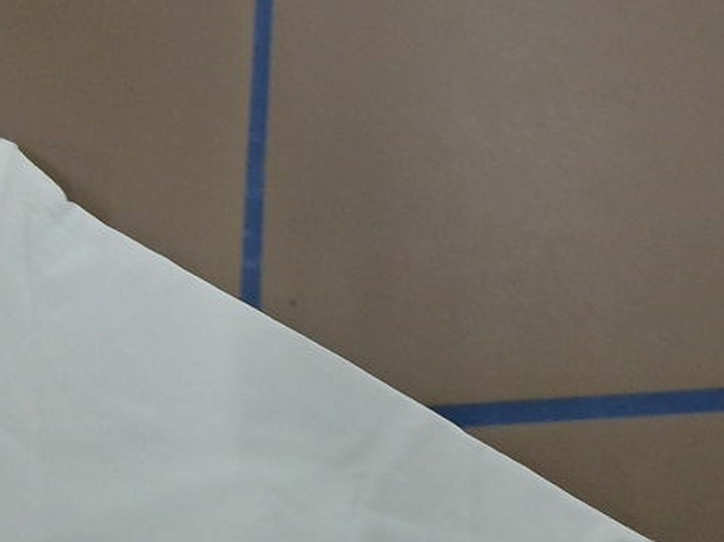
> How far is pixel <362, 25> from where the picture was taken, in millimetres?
about 416 mm
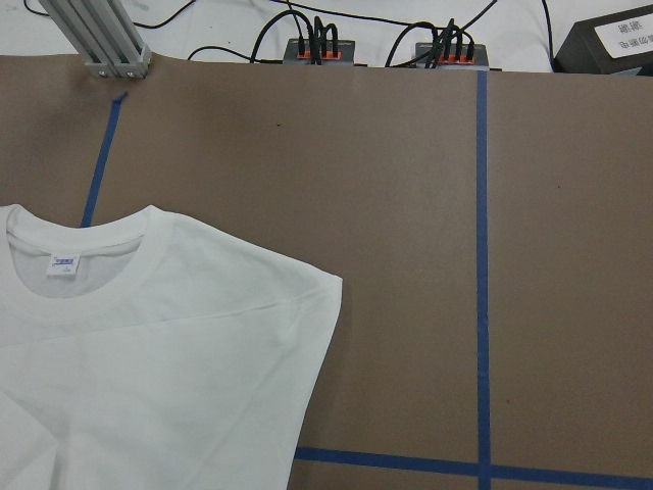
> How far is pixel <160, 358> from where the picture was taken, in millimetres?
about 433 mm
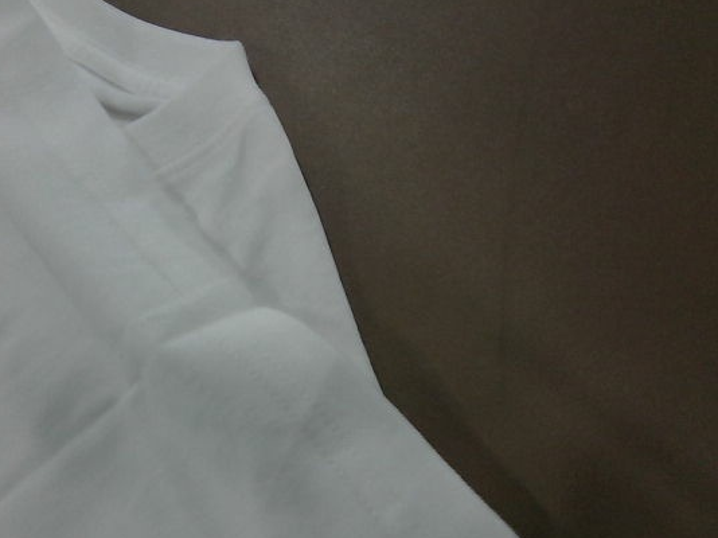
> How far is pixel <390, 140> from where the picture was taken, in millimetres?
about 197 mm
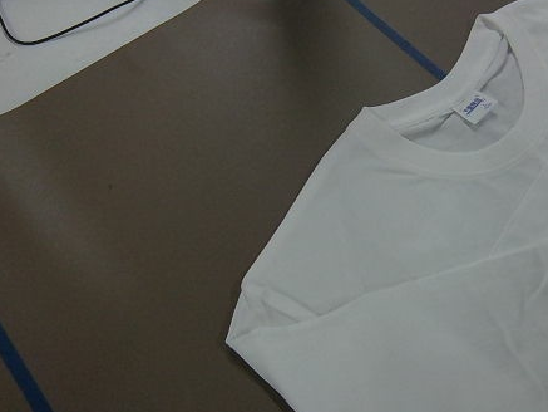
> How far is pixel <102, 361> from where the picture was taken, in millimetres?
about 407 mm
